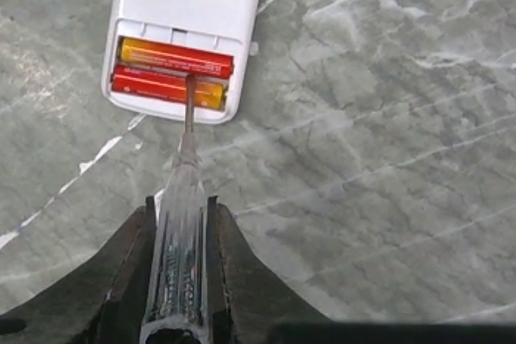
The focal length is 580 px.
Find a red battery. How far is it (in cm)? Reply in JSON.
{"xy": [168, 56], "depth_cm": 21.8}
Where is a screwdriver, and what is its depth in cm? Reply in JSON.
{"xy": [175, 338], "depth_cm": 11.4}
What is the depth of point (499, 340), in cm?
3.3
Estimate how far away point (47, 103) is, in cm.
24.0
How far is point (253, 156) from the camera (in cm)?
24.0
